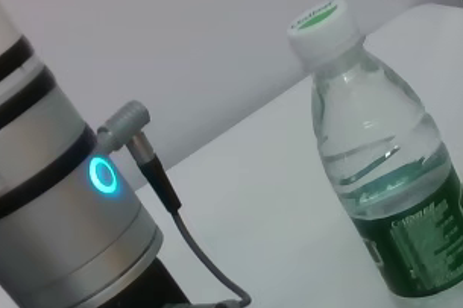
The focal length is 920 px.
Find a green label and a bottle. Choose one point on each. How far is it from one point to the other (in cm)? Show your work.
Green label: pixel (421, 251), depth ≈ 45.8 cm
Bottle: pixel (393, 181), depth ≈ 44.1 cm
Difference across the image ≈ 3.6 cm
Depth difference = 45.8 − 44.1 = 1.7 cm
Total distance = √(difference across the image² + depth difference²) = √(3.6² + 1.7²) = 4.0 cm
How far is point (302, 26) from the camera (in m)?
0.414
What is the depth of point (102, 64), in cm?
81.0
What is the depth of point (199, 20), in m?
0.826
